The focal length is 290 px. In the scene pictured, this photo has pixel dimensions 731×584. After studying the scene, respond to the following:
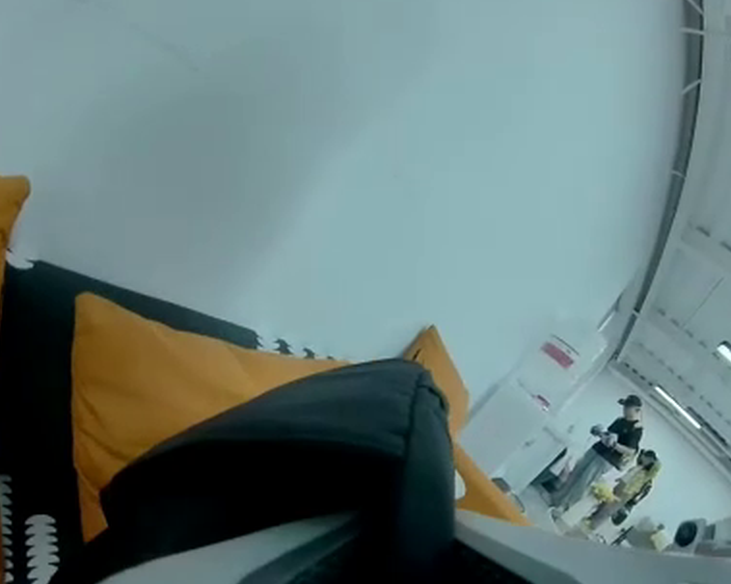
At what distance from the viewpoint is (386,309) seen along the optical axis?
0.685 meters

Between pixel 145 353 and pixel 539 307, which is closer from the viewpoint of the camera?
pixel 145 353

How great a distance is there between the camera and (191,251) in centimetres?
41.0

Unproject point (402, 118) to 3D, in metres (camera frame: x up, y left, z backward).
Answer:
(0.299, -0.055, -0.485)

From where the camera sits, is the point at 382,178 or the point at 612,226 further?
the point at 612,226

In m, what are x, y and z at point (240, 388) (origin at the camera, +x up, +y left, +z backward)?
(-0.111, 0.156, -0.333)

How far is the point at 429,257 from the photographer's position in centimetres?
67.9

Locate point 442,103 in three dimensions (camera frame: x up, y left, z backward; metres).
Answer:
(0.353, -0.129, -0.505)

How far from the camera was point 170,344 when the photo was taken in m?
0.298

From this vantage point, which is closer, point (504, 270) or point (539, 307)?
point (504, 270)

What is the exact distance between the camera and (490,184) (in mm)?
666

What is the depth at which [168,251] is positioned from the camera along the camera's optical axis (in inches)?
15.38

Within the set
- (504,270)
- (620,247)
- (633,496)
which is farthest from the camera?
(633,496)

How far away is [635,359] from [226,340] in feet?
19.306

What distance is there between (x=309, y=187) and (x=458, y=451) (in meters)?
0.978

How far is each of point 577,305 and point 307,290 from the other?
1.669 m

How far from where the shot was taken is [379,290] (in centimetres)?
64.2

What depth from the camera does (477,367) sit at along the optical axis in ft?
3.630

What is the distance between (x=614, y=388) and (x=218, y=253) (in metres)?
5.744

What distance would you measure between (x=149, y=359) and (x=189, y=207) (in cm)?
21.5

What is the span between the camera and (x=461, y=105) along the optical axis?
1.718 feet

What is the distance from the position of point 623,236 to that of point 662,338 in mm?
2983

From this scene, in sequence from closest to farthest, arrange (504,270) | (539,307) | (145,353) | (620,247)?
(145,353) < (504,270) < (539,307) < (620,247)
